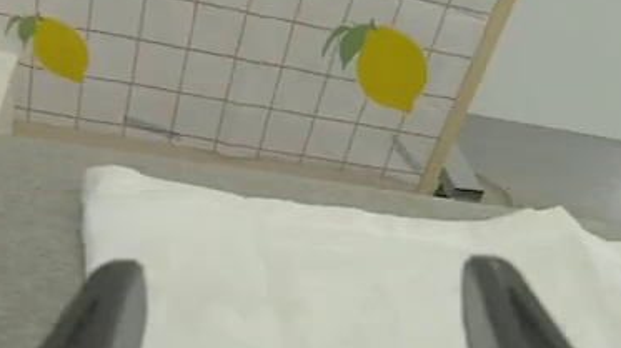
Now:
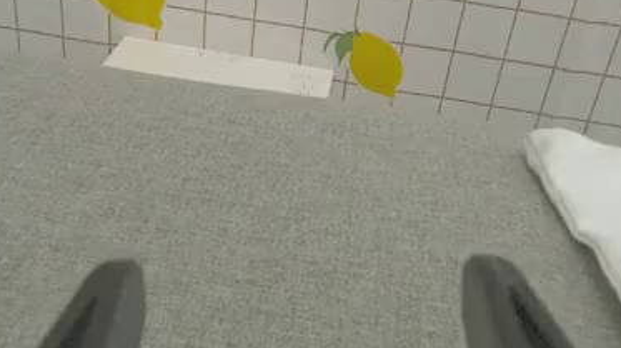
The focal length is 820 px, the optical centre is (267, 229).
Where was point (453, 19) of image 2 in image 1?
[136, 8]
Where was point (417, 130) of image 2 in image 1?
out of view
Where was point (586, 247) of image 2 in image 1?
hidden
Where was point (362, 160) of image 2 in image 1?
out of view
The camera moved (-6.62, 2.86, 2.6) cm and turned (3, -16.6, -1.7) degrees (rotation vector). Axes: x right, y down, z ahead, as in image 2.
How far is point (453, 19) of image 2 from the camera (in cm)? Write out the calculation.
Same point in image 1: (136, 8)
Lens distortion: small
Corrected for the turn = (136, 8) rotated by (-3, 16.6, 1.7) degrees = (381, 54)
Disparity in x = 381 − 453 = -72 px
Pixels from centre = 381 − 267 = 114 px
Depth = (focal length × move right − pixels from centre × move ahead) ÷ disparity = (820 × (-6.62) − 114 × 2.6) ÷ (-72) = (-5428.4 − 296.4) ÷ (-72) = -5724.8 ÷ (-72) = 79.5 cm
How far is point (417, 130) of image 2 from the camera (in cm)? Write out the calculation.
Same point in image 1: out of view, so can't triangulate
Depth by eye ≈ 30.7 cm
